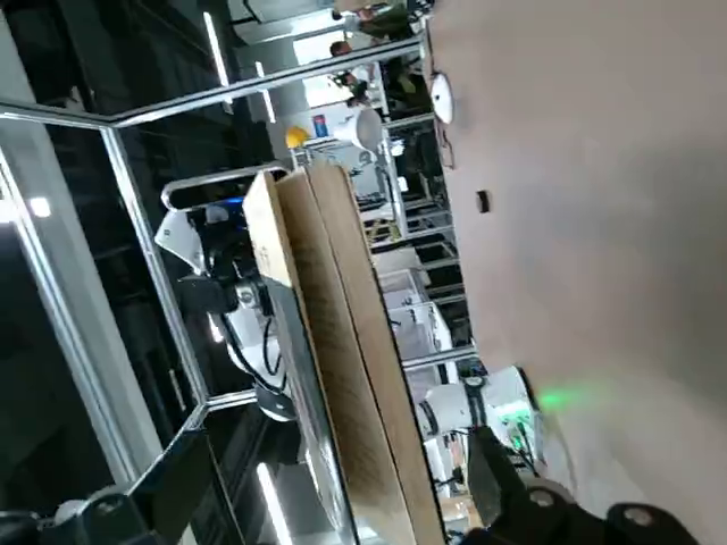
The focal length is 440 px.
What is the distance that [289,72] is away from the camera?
153.3 cm

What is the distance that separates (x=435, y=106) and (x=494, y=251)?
0.493 metres

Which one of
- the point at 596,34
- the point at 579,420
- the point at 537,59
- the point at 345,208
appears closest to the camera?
the point at 345,208

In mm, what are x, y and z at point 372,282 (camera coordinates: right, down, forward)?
(3, 3, 201)

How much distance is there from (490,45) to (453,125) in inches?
18.00

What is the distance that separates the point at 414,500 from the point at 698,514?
461mm

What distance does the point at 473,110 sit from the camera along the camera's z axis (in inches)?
40.80

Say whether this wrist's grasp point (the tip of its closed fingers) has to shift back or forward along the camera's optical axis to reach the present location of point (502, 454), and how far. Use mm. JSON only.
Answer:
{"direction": "back", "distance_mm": 41}

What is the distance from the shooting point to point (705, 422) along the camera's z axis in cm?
42.9

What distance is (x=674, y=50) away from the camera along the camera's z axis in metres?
0.369

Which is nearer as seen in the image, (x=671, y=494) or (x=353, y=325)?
(x=353, y=325)

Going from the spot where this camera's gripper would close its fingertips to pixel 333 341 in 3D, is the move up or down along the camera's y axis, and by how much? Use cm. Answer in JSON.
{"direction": "up", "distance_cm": 2.3}

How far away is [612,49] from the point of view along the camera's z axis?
45.3 cm

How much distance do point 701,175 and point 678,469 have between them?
334 mm

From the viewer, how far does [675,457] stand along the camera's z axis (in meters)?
0.493

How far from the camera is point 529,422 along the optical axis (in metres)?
1.025

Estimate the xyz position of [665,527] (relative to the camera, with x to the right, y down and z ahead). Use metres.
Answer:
(0.058, 0.049, 0.084)

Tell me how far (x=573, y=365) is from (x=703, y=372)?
0.335 m

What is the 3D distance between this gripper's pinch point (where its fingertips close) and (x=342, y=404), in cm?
6.3

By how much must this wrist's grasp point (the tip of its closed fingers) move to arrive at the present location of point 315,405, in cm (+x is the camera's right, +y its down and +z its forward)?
(-1.5, 0.9, 5.5)

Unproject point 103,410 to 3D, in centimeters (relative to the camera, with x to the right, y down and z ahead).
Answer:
(-73.1, 38.1, 122.2)

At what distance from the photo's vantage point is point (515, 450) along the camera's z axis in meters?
1.057

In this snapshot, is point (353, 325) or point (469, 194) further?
point (469, 194)

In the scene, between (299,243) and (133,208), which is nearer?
(299,243)

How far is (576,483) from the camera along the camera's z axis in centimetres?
85.2

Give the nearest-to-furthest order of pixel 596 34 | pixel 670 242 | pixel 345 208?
pixel 345 208 < pixel 670 242 < pixel 596 34

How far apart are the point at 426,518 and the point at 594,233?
1.594 feet
